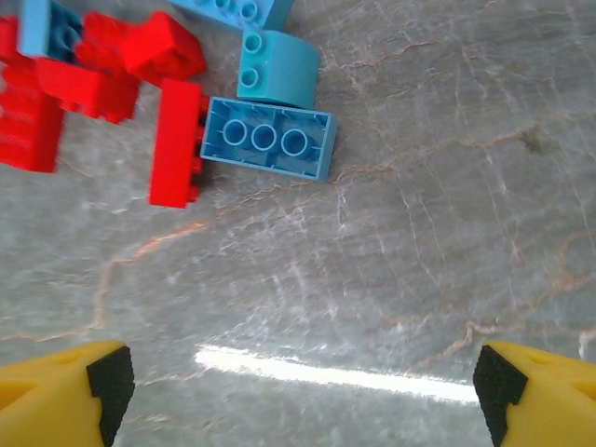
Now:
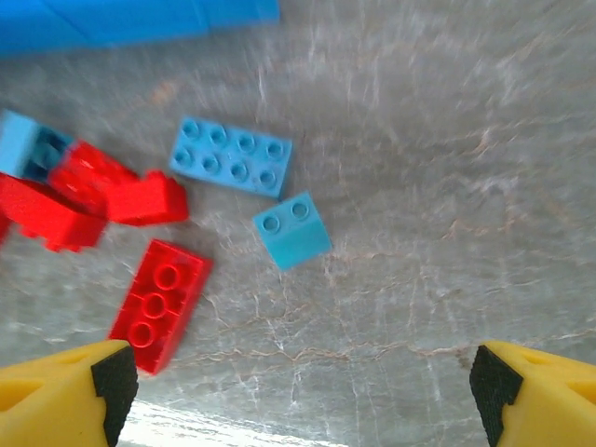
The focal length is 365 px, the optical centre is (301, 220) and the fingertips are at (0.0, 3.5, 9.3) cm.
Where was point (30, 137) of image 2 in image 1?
[46, 15]
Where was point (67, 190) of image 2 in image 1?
[92, 63]
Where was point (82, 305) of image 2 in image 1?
[133, 175]
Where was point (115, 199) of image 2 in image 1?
[127, 50]
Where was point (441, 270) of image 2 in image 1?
[489, 45]
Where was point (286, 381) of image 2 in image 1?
[330, 205]
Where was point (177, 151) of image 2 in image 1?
out of view
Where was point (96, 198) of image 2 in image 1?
[116, 62]
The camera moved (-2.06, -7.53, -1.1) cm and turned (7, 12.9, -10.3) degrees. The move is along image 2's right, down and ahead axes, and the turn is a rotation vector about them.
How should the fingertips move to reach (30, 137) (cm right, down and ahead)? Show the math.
Same point in image 1: (46, 15)
Lens distortion: small
With the camera's turn undone = (46, 15) rotated by (-7, -12.9, 10.3) degrees = (-28, -16)
Shift in y = -16 - 137 = -153 px
Pixels from centre = -16 - 220 = -236 px
Depth = (focal length × move down - pixels from centre × move ahead) / shift = (365 × (-7.53) - (-236) × (-1.1)) / (-153) = (-2748.45 - 259.6) / (-153) = -3008.05 / (-153) = 19.7 cm
Right of the camera ≈ -14.8 cm
Down from the camera ≈ -4.5 cm
From the fingertips = (right, down, depth) - fingertips = (-14.8, -4.5, 19.7) - (0.0, 3.5, 9.3) = (-14.8, -8.0, 10.4) cm
Between the fingers? no
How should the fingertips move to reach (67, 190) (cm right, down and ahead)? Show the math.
Same point in image 1: (92, 63)
Lens distortion: small
With the camera's turn undone = (92, 63) rotated by (-7, -12.9, 10.3) degrees = (15, 47)
Shift in y = 47 - 190 = -143 px
Pixels from centre = 47 - 220 = -173 px
Depth = (focal length × move down - pixels from centre × move ahead) / shift = (365 × (-7.53) - (-173) × (-1.1)) / (-143) = (-2748.45 - 190.3) / (-143) = -2938.75 / (-143) = 20.6 cm
Right of the camera ≈ -13.4 cm
Down from the camera ≈ -1.7 cm
From the fingertips = (right, down, depth) - fingertips = (-13.4, -1.7, 20.6) - (0.0, 3.5, 9.3) = (-13.4, -5.2, 11.3) cm
Between the fingers? no
